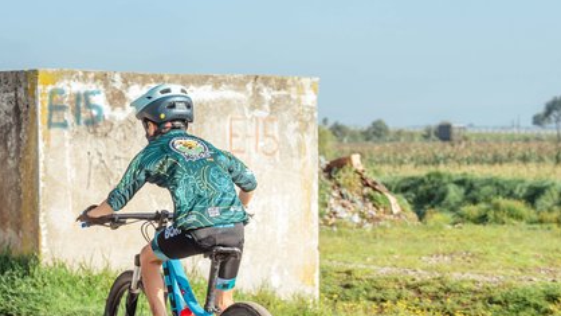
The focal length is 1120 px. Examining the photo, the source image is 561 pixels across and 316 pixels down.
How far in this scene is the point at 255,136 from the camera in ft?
41.2

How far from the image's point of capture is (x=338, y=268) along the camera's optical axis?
1903 cm

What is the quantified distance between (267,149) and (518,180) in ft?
70.5

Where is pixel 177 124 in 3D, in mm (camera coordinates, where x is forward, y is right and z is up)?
(5908, -542, 177)

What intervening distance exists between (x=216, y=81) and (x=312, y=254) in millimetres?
2381

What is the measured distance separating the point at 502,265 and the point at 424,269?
79.3 inches

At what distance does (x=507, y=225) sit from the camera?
28.7 metres

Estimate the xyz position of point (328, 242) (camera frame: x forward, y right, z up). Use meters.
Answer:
(24.35, 1.00, -1.81)

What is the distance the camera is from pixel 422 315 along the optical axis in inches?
565

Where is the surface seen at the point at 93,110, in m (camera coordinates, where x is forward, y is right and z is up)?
(11.23, -1.89, 0.47)

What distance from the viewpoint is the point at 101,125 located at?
11301 millimetres

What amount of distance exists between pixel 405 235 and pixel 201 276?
1485cm

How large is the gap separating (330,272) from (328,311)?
19.8 ft

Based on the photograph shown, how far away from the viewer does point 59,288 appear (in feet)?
34.6

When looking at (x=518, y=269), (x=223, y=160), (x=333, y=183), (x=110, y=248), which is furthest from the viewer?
(x=333, y=183)

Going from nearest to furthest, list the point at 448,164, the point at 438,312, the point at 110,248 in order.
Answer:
the point at 110,248 < the point at 438,312 < the point at 448,164

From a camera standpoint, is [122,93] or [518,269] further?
[518,269]

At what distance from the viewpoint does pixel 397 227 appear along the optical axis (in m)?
28.0

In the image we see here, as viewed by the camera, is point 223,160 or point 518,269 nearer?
point 223,160

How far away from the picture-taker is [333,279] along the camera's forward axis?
697 inches

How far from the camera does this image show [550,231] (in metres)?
27.3

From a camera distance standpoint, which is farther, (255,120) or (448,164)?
(448,164)

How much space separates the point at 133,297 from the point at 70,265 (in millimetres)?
4739
